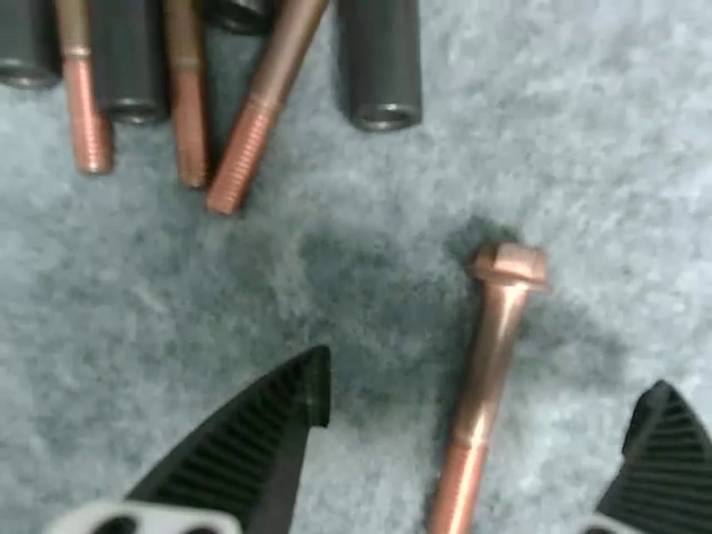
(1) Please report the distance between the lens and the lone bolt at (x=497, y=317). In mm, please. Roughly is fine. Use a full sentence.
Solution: The camera depth at the lone bolt at (x=497, y=317) is 114 millimetres.
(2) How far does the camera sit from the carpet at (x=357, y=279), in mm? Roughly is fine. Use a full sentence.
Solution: Relative to the camera, the carpet at (x=357, y=279) sits at a depth of 124 millimetres.
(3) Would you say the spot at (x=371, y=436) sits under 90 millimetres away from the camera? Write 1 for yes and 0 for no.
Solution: 0
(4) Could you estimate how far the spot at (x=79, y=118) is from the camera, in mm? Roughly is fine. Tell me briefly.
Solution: The depth of the spot at (x=79, y=118) is 123 millimetres.
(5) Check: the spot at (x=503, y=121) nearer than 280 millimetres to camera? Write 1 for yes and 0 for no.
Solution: 1
